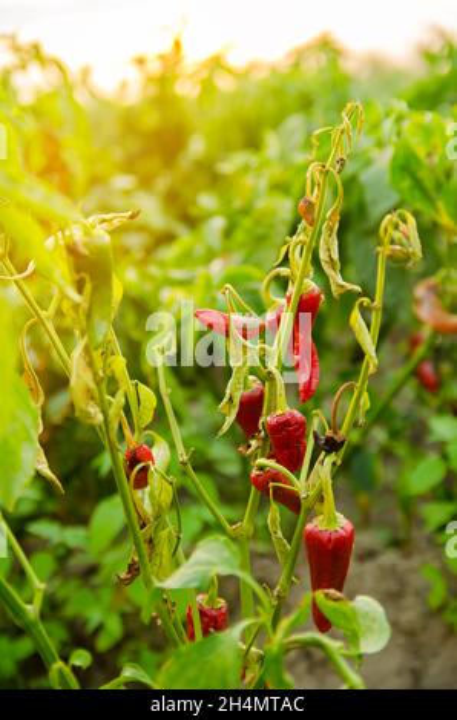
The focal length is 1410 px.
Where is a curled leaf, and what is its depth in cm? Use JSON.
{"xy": [29, 366], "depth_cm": 112.6}
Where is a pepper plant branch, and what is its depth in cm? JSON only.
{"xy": [126, 498], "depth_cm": 108.9}
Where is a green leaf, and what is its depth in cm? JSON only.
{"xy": [333, 256], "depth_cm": 110.1}
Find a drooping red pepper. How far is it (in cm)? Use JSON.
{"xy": [305, 343], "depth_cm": 115.7}
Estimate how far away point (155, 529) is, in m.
1.140
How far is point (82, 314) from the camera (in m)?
1.000
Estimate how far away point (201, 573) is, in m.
1.003
